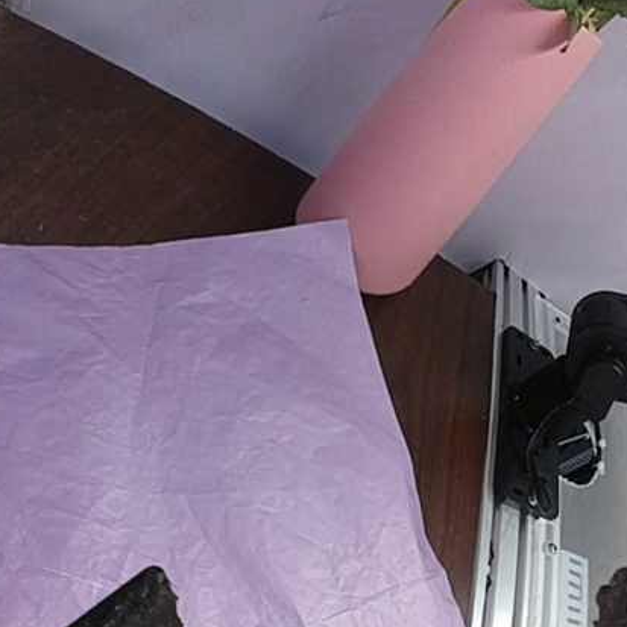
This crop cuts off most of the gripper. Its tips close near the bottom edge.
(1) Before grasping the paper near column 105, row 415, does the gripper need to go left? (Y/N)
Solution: Y
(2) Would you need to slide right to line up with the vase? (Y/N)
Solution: Y
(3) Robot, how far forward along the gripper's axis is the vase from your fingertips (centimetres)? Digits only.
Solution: 27.7
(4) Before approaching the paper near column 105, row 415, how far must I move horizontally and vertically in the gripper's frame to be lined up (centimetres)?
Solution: 16.1 left / 6.0 down
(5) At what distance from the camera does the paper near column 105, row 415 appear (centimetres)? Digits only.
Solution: 26.0
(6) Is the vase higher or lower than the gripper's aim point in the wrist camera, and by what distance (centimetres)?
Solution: 8.4 up
